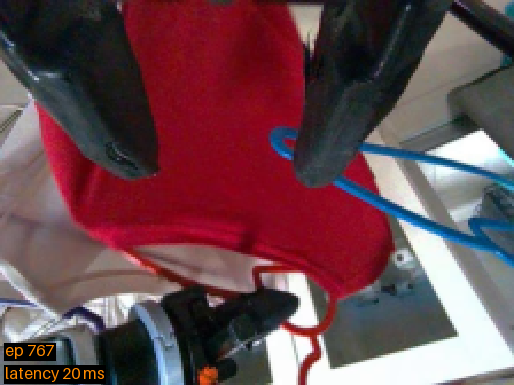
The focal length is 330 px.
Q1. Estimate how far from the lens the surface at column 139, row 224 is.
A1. 22.3 centimeters

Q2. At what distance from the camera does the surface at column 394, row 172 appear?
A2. 78.3 centimeters

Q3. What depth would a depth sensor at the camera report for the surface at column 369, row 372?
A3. 57.9 centimeters

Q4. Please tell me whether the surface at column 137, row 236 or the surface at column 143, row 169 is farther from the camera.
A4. the surface at column 137, row 236

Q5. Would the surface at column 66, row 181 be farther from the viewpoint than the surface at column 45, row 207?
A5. no

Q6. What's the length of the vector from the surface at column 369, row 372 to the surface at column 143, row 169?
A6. 63.9 centimeters

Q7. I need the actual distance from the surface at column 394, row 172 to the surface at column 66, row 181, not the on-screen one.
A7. 73.7 centimeters

